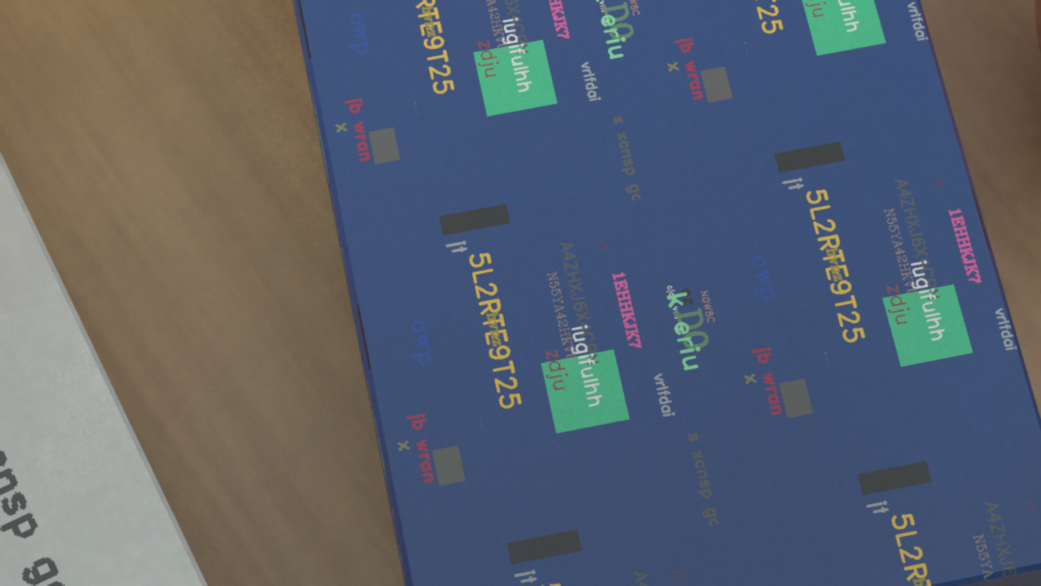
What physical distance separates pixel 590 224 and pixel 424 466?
0.162ft

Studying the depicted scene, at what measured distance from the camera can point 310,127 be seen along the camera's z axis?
0.509 m

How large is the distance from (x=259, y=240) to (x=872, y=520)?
0.474ft

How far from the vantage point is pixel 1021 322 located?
0.494 m

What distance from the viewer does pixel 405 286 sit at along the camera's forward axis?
1.400 ft

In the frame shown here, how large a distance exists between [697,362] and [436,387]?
1.67 inches

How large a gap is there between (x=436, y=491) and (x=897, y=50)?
0.109 m

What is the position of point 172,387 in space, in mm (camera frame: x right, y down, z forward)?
(-65, 18, 490)

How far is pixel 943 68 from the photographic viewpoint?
1.684ft

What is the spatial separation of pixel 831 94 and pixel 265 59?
0.128 m

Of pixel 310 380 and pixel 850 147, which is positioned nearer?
pixel 850 147

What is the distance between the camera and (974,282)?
0.427 m

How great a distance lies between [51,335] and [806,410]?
0.132 metres

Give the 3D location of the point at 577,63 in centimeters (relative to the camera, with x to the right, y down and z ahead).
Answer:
(1.0, -3.9, 44.1)

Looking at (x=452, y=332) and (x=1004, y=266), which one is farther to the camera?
(x=1004, y=266)

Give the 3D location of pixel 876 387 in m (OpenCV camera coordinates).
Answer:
(0.057, 0.015, 0.420)

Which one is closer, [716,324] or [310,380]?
[716,324]

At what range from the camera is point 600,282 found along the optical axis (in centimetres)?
42.7

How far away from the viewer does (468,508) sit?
413mm

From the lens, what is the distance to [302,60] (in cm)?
51.4

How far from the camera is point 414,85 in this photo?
44.0 centimetres
